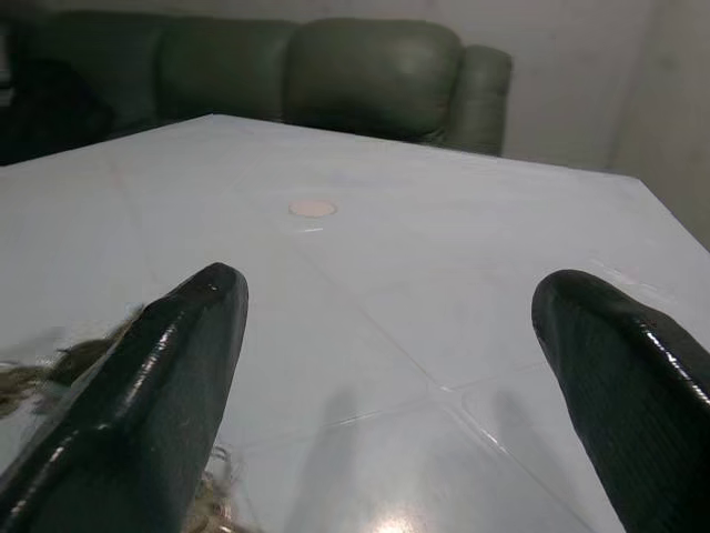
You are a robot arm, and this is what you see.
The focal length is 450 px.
Input: Which is closest to the camera between point column 553, row 508 and point column 111, row 244?
Output: Point column 553, row 508.
Input: the depth at point column 22, row 361, in centimeters? Roughly is fine. Say it as you would aloud.
Output: Twenty-four centimetres.
Input: Give an estimate of the distance between point column 619, row 398 and point column 22, row 361. Measure in centimeters. Roughly is fine. Say it as you would aloud.
Output: Twenty-seven centimetres.
Input: what is distance of point column 459, row 492 to the camera
Measure in centimeters. Roughly is fine. Say it as you would aloud.
Output: Nineteen centimetres.
Input: For point column 383, row 454 and point column 619, row 398, whose distance to the camera is larger?
Output: Point column 383, row 454.
Input: Find the distance between point column 342, row 466 and the camera. Measure in centimeters. Roughly is fine. Say it as you would aloud.
Output: Nineteen centimetres.
